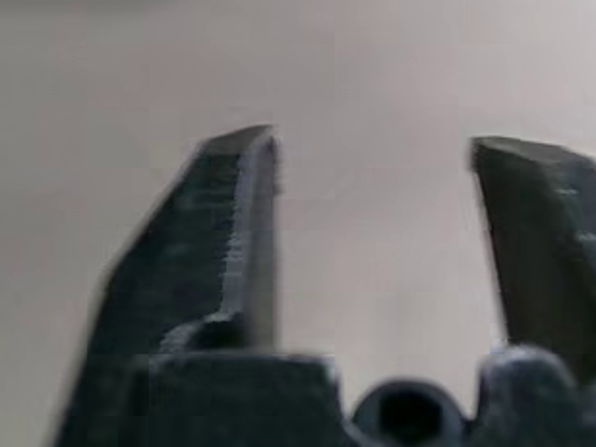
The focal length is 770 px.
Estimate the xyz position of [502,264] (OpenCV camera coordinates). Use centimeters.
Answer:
(2.5, 0.5, 9.5)

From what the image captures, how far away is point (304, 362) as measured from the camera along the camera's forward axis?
0.063 meters

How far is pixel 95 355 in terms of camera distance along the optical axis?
67 millimetres

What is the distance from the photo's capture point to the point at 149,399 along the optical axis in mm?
62

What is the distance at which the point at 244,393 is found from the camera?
0.202 feet

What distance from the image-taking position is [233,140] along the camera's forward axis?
0.103 meters

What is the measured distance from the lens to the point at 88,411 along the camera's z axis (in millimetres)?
66

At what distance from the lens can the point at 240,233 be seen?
0.244 ft

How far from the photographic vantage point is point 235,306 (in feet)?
0.220

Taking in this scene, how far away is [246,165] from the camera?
8.6cm

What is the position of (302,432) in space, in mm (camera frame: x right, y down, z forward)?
(0, 15, 59)
